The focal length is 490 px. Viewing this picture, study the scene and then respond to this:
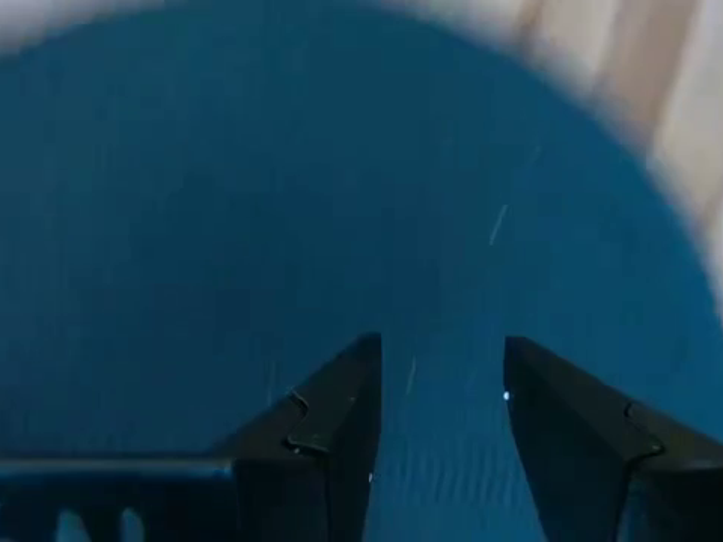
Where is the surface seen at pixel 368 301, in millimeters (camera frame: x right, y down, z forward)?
(3, 12, 194)

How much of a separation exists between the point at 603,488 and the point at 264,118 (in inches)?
6.85

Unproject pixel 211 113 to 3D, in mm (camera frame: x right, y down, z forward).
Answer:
(-56, -60, 191)

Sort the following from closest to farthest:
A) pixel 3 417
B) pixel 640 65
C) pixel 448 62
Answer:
pixel 3 417 → pixel 448 62 → pixel 640 65

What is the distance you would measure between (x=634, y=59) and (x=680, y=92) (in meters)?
0.031

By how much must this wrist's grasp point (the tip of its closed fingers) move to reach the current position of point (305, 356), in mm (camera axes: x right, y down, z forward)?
(-42, 12, 81)

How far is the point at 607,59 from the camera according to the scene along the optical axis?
23.0 cm

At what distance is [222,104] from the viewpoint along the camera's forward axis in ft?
0.631

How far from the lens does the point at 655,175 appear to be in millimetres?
227

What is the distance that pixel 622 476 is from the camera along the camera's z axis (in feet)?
0.190

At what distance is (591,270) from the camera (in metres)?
0.214

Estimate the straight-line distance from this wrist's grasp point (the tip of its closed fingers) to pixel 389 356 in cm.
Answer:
8.8

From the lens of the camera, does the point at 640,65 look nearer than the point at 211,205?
No

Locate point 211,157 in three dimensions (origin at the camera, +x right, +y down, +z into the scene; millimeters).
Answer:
(-56, -43, 190)

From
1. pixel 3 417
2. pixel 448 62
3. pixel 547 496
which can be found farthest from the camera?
pixel 448 62

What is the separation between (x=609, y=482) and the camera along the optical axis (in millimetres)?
61

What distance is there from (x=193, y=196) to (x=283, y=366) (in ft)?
0.235

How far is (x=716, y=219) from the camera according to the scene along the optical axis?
23.4 cm

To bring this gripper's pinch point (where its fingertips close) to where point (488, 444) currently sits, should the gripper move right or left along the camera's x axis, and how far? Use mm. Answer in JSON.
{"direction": "right", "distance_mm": 32}

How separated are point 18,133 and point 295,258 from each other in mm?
103

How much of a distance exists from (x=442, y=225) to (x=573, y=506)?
0.468ft

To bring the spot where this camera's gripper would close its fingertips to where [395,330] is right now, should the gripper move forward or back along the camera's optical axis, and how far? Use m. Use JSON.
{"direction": "forward", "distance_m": 0.088}

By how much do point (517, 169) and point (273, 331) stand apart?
125 mm

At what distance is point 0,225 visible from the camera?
0.176 meters

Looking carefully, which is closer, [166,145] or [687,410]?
[166,145]

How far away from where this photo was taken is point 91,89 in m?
0.185

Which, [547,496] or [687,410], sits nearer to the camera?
[547,496]
